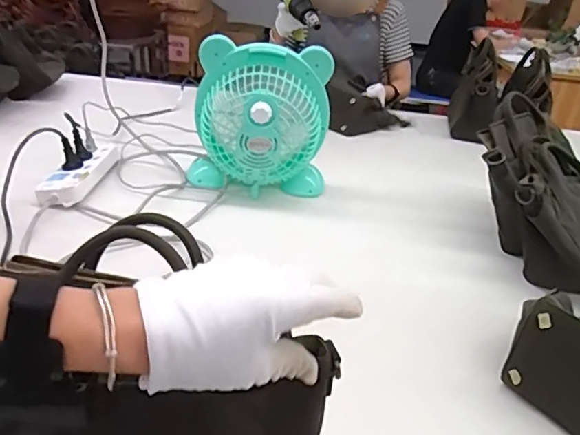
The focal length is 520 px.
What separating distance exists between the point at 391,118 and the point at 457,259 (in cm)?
65.8

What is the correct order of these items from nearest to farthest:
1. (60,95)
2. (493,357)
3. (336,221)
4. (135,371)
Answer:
1. (135,371)
2. (493,357)
3. (336,221)
4. (60,95)

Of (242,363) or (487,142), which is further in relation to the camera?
(487,142)

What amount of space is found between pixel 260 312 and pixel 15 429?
0.700ft

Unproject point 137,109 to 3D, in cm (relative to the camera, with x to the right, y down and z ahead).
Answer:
(-38.1, -27.0, 129.0)

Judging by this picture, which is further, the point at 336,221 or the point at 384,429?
the point at 336,221

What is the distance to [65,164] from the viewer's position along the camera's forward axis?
0.876 meters

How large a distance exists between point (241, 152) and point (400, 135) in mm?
608

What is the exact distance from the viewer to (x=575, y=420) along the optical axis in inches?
20.05

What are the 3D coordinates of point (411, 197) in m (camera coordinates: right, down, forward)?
(0.229, -0.037, 0.969)

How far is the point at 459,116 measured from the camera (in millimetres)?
1286

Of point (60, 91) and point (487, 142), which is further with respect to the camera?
point (60, 91)

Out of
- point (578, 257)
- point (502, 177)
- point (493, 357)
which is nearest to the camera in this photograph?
point (493, 357)

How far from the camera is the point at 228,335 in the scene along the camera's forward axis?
12.08 inches

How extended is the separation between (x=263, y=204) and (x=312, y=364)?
55.5cm

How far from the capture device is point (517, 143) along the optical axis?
33.00 inches

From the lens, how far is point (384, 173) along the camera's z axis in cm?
106.5

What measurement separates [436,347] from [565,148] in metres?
0.491

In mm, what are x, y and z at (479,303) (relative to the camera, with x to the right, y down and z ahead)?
(261, 119, 710)

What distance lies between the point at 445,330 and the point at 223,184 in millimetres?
469

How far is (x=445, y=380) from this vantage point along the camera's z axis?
575mm

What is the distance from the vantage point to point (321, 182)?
97.0cm

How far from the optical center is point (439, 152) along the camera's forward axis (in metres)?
1.219
